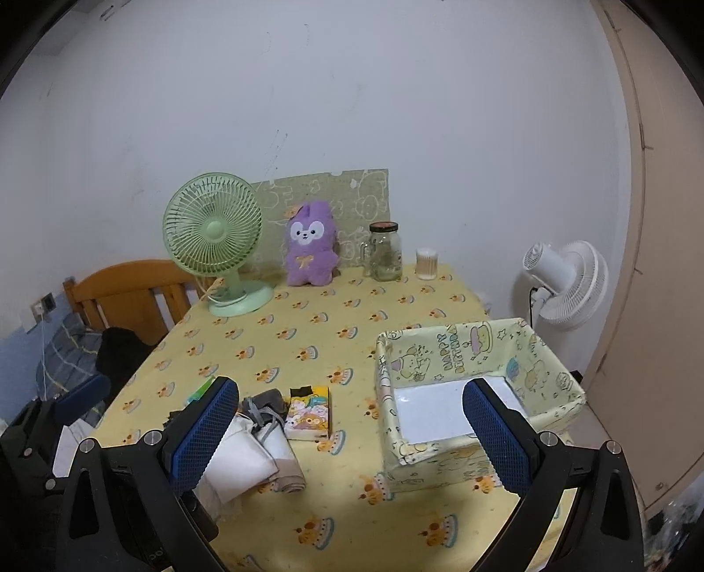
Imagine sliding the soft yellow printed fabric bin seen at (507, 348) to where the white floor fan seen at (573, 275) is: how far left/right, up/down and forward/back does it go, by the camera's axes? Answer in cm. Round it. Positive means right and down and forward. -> 43, -14, 26
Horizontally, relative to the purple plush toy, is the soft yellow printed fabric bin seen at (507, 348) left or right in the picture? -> right
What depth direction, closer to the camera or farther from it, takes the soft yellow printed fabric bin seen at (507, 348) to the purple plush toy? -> farther
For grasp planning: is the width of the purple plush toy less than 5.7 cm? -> No.
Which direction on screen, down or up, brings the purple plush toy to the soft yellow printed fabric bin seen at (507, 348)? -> down
